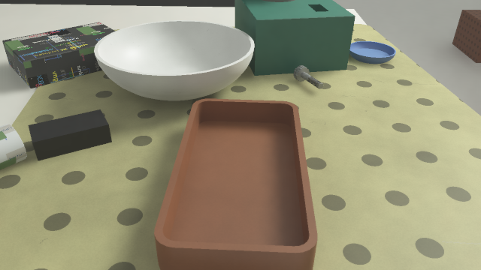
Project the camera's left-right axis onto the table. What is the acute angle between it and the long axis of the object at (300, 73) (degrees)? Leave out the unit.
63
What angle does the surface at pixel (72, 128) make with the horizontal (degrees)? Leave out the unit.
1
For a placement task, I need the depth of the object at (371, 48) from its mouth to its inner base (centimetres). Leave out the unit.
0.7
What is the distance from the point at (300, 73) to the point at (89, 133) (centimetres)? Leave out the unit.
19.8
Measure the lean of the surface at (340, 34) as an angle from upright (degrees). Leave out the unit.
0
